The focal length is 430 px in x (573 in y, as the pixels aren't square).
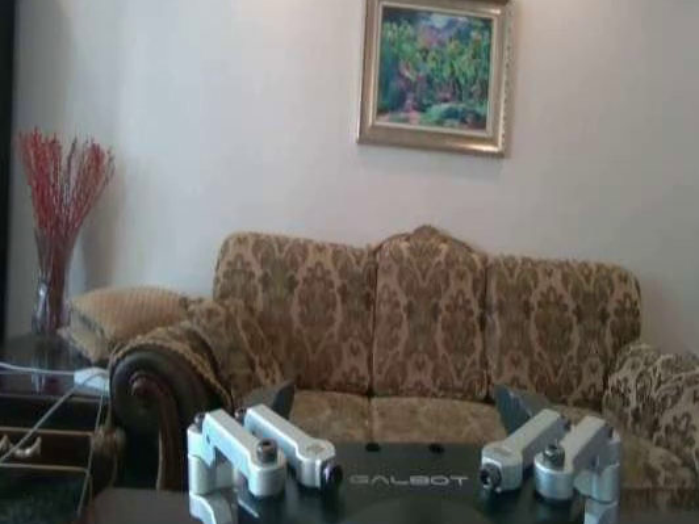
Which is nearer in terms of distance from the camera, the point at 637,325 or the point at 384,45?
the point at 637,325

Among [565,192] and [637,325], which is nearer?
[637,325]

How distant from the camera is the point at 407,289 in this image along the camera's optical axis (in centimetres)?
197.7

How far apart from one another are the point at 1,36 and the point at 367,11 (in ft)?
5.947

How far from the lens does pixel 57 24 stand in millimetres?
2285

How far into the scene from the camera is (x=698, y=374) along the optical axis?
1488 millimetres

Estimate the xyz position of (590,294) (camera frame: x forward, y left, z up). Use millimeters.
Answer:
(1942, -1132, -115)

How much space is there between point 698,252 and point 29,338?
11.333 feet

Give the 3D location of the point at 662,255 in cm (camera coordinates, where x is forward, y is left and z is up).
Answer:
(224.1, -172.2, 2.7)

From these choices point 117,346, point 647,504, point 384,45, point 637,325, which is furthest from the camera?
point 384,45

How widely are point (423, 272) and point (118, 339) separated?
128.8 cm

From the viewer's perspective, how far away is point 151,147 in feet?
7.483

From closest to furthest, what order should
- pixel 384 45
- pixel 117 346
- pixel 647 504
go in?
pixel 647 504 → pixel 117 346 → pixel 384 45

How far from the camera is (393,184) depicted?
2.272 meters

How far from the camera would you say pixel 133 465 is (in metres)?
1.453

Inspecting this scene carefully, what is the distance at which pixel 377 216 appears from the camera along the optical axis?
227.2 cm

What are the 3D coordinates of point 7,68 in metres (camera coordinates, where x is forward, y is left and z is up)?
(2.225, 1.715, 0.729)

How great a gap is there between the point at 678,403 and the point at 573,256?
87.0 cm

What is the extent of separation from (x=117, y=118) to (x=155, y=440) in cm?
144.6

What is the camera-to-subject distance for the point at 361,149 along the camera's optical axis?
226.9cm

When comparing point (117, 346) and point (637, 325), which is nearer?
point (117, 346)

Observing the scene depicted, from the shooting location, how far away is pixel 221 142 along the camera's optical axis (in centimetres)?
227.4

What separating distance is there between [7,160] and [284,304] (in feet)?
5.159
